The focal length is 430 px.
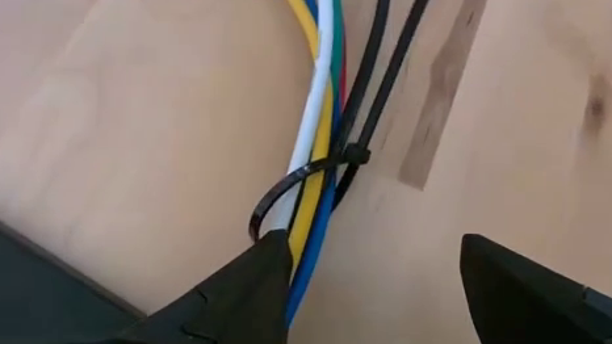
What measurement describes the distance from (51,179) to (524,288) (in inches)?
5.28

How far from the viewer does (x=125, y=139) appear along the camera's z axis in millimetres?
141

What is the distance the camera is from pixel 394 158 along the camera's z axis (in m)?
0.140

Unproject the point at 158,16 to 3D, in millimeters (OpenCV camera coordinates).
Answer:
(-52, -55, 155)

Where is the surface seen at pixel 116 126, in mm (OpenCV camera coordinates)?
(-61, -15, 142)

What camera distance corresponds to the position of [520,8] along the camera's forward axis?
16.1 centimetres

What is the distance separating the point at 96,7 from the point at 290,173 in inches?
3.75

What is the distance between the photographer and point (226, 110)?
0.145 meters

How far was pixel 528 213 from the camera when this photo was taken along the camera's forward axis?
13.6cm

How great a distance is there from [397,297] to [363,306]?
0.011 meters

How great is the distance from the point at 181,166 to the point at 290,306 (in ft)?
0.183

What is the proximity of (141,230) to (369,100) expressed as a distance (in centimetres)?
8.4

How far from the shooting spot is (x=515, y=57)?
6.06 inches

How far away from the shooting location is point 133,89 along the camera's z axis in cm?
14.6

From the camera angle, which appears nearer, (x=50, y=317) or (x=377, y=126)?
(x=50, y=317)

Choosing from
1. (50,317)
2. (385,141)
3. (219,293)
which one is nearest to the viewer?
(219,293)

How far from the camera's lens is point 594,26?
0.524 ft

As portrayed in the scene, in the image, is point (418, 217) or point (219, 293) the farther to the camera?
point (418, 217)

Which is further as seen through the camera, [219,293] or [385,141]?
[385,141]

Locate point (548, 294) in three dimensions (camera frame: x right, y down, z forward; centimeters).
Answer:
(4.1, 2.1, 6.8)

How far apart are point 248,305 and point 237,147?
7.6 centimetres

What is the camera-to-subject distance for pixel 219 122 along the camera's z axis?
0.143 m

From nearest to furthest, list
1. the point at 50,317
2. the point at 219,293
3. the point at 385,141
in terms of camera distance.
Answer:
the point at 219,293
the point at 50,317
the point at 385,141
